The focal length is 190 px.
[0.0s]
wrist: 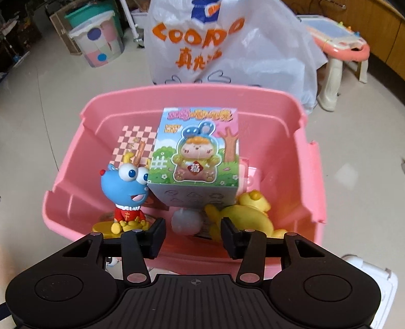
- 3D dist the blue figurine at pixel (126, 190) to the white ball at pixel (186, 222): 73 millimeters
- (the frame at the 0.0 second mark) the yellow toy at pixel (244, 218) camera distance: 176 millimeters
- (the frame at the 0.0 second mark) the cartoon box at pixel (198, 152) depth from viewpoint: 178 millimeters
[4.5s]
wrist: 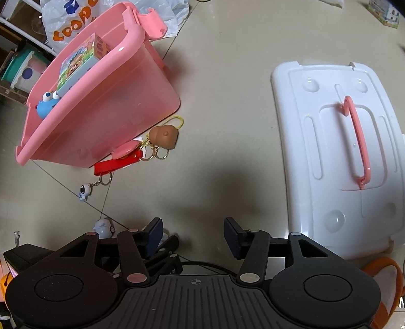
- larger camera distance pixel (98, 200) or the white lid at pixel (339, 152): Pixel (98, 200)
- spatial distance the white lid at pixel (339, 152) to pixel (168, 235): 253 millimeters
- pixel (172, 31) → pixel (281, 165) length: 375 millimeters
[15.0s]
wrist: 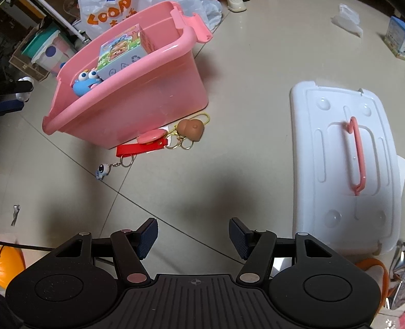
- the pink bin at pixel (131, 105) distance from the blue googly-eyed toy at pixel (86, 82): 88 millimeters
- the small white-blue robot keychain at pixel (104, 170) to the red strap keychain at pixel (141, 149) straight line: 89 millimeters
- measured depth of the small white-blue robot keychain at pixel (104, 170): 341 millimeters
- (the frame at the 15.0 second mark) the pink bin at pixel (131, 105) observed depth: 263 millimeters
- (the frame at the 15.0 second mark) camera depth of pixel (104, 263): 276 millimeters
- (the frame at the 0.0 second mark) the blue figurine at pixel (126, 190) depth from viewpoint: 167 millimeters
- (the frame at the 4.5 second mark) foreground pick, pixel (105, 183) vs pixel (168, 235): Pixel (168, 235)
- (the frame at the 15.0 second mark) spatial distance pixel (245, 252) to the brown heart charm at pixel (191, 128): 234 millimeters
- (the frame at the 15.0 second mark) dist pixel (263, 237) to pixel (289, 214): 186 millimeters
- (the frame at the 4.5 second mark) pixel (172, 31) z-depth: 362 millimeters
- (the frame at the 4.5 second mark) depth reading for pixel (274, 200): 220 millimeters
